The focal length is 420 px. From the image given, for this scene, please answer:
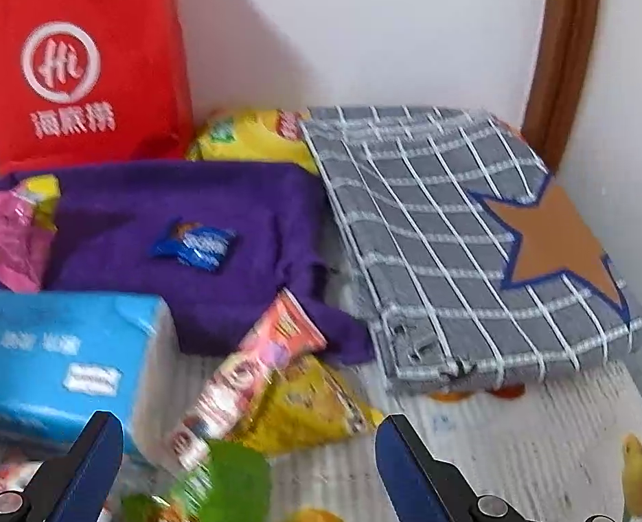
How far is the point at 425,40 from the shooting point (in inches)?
18.47

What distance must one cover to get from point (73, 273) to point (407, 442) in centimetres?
31.3

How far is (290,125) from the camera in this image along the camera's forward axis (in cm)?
45.8

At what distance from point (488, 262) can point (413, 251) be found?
7.6 centimetres

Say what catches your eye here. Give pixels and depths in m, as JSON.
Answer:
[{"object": "blue tissue pack", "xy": [40, 362], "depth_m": 0.175}, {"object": "small blue candy", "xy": [195, 246], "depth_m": 0.324}, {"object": "orange-pink stick pack", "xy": [246, 378], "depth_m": 0.220}, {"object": "red paper bag", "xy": [75, 54], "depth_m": 0.317}, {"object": "yellow packet", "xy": [308, 407], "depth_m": 0.198}, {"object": "green packet", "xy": [202, 520], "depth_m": 0.143}]

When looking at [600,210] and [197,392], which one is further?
[600,210]

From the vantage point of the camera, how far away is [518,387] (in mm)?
266

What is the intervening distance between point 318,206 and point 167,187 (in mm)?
154

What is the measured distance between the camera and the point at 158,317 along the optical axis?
21.4 centimetres

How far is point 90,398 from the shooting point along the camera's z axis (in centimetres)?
16.8

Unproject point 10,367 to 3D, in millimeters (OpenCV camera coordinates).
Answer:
(-158, 52, 170)

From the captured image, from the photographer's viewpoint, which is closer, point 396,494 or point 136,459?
point 396,494

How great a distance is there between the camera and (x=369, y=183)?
0.37 metres

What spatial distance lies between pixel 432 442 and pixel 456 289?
0.11 meters

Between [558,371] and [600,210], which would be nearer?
[558,371]

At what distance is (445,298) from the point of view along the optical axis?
282 millimetres

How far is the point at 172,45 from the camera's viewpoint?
13.44 inches

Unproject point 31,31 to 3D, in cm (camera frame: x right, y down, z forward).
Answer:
(-25.7, -23.0, 28.9)
